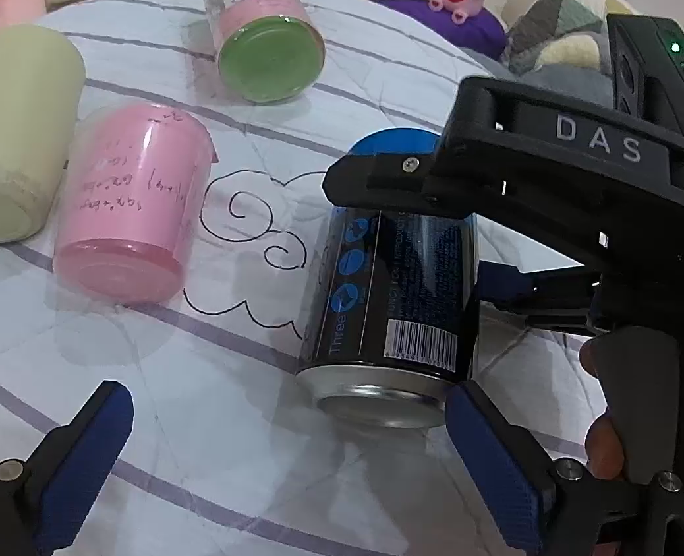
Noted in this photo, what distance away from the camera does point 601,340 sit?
0.357 feet

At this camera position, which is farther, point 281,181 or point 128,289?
point 281,181

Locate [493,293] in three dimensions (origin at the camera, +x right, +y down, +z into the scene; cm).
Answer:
(7.1, 0.7, 18.0)

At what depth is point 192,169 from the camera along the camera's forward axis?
153mm

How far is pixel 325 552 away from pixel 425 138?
0.580 ft

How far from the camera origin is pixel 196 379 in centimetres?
15.4

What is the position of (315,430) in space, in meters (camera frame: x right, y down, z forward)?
(-0.009, 0.061, 0.156)

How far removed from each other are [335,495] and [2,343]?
0.531ft

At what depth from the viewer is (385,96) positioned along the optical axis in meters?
0.270

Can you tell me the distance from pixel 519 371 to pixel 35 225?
0.252 metres

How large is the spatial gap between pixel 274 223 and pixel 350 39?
207mm

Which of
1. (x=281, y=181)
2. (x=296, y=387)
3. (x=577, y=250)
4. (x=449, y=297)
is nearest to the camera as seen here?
(x=577, y=250)

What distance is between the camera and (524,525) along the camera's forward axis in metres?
0.069

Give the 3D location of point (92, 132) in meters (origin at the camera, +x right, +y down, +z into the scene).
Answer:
(-0.101, -0.061, 0.137)

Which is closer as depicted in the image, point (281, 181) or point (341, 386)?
point (341, 386)

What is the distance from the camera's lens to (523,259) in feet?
0.736

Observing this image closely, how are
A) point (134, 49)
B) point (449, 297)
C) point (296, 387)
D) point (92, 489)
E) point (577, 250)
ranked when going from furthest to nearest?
point (134, 49) → point (296, 387) → point (449, 297) → point (577, 250) → point (92, 489)

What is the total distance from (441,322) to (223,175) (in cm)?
14.0

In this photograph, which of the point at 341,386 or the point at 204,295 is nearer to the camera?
the point at 341,386

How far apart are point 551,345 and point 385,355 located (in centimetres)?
13.1

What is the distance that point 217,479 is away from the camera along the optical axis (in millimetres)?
137

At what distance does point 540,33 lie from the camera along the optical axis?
2.344 feet

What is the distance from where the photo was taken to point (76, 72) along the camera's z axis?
17.1 centimetres
